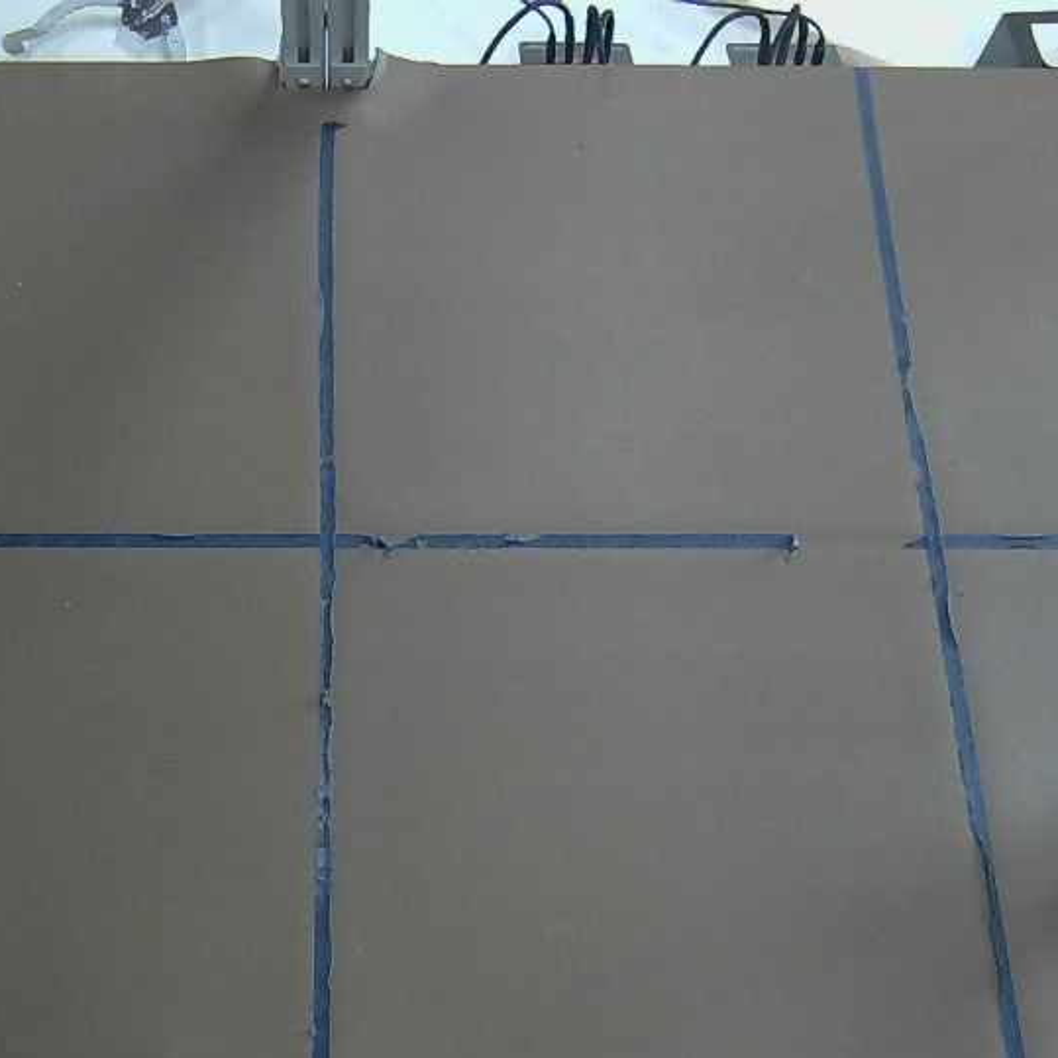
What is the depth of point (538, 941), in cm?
80.4
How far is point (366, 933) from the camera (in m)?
0.806
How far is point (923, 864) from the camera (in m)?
0.824
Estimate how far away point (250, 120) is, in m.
1.020
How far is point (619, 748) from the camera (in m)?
0.854
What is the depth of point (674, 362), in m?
0.947
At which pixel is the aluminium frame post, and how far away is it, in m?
(324, 42), 0.991 m
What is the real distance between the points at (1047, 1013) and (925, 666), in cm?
22.0
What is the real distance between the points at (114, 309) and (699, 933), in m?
0.577
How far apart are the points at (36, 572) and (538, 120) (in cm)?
50.8
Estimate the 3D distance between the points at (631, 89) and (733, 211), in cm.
13.2
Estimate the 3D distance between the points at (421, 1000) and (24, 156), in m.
0.677
